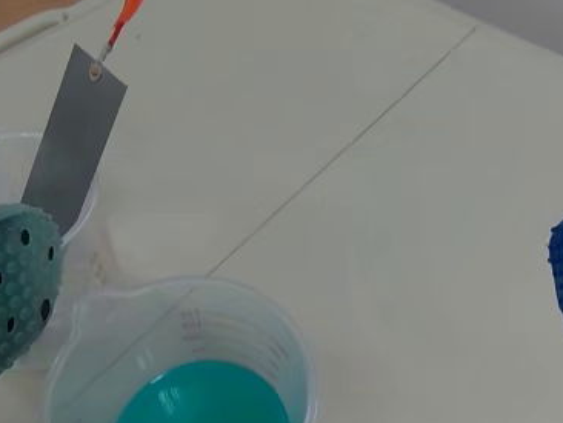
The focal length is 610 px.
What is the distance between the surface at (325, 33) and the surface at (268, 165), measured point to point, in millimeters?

Just about 155 millimeters.

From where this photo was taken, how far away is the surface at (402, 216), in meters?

Close to 0.388 meters.

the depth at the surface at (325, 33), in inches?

About 20.0 inches.

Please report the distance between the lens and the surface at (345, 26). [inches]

The surface at (345, 26) sits about 20.2 inches away.

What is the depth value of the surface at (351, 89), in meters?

The depth is 0.465 meters.

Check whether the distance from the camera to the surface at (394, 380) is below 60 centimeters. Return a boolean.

true

